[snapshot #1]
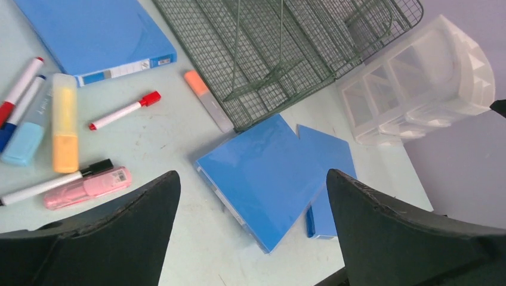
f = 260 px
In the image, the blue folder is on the left.
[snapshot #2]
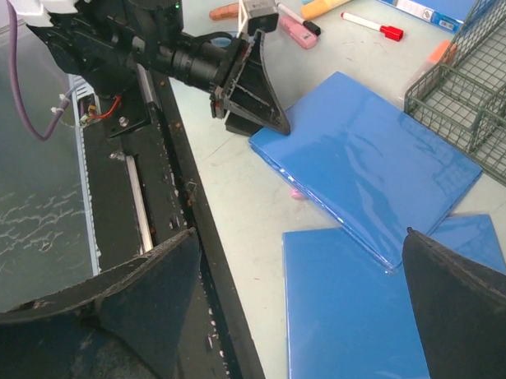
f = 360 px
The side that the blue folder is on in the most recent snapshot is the right.
